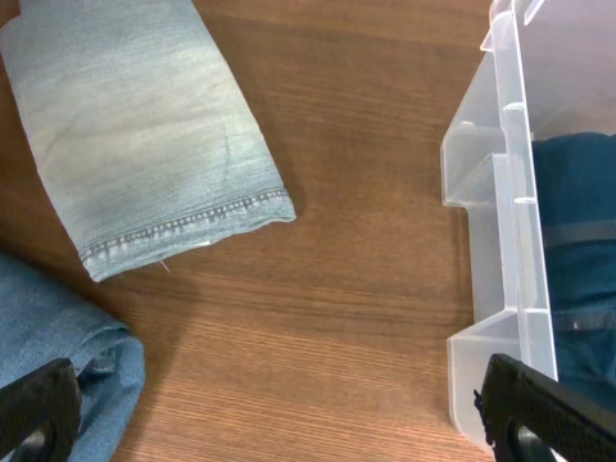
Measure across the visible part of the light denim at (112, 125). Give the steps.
True span ≈ 15.9 cm
Edges: (33, 152), (237, 84)
Span in the image = √((237 − 33)² + (152 − 84)²) = 215 px
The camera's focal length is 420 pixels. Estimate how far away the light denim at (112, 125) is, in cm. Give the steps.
Distance from the camera = focal length × true span / span in the image = 420 × 15.9 / 215 = 31.1 cm
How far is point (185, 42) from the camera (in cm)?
33.5
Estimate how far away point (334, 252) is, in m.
0.321
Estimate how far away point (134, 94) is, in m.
0.312
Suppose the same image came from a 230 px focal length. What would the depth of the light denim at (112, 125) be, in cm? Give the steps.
Distance from the camera = focal length × true span / span in the image = 230 × 15.9 / 215 = 17.0 cm
